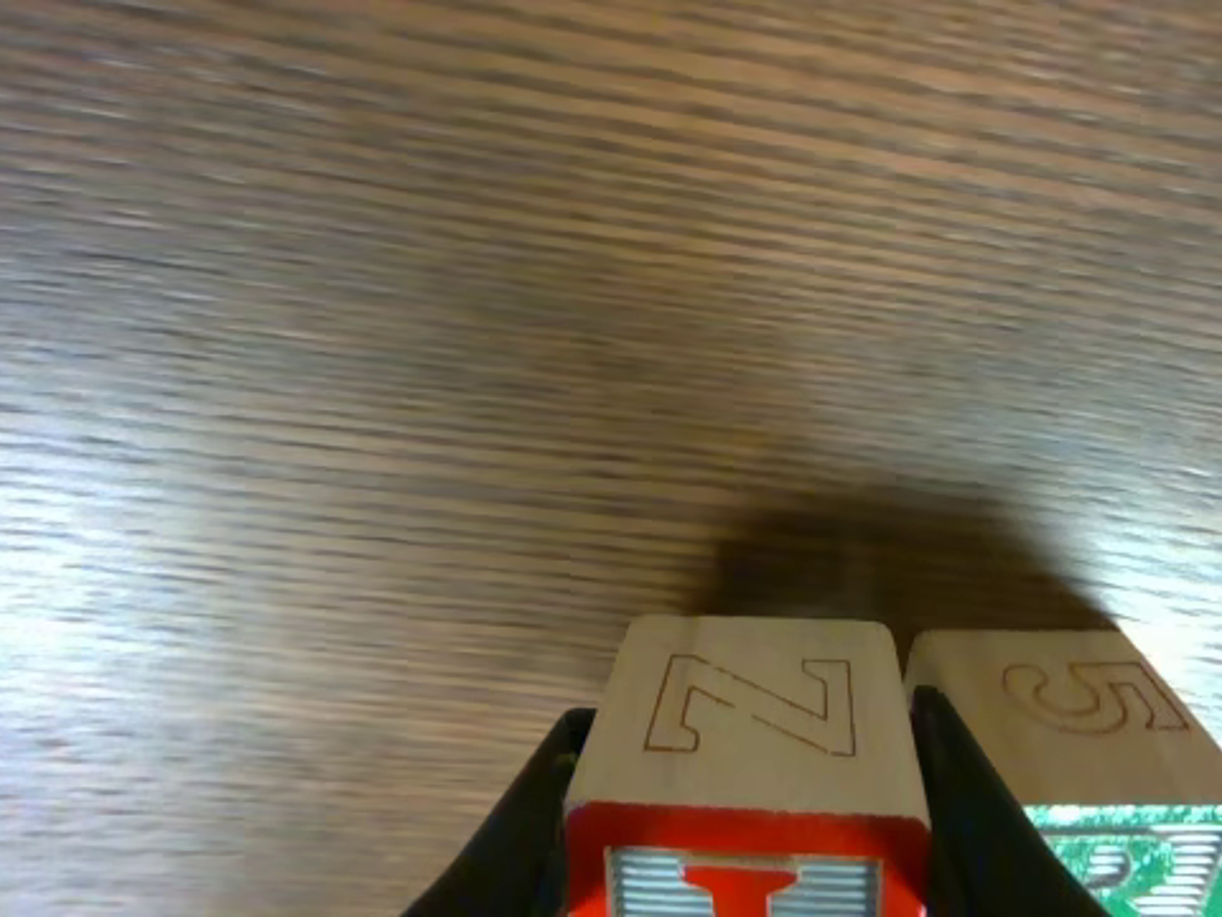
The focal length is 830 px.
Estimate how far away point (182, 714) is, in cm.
10.9
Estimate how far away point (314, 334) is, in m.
0.090
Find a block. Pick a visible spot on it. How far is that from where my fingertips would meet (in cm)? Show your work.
Where the fingertips would meet: pixel (726, 752), depth ≈ 9.5 cm
Block: pixel (747, 793), depth ≈ 7.2 cm
Ahead = object depth − fingertip depth = 7.2 − 9.5 = -2.3 cm
Right of the fingertips ≈ 0.2 cm
Down from the fingertips ≈ -0.5 cm
Straight-line distance = √(ahead² + right² + down²) = √((-2.3)² + 0.2² + (-0.5)²) = 2.4 cm
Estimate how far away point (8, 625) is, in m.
0.102
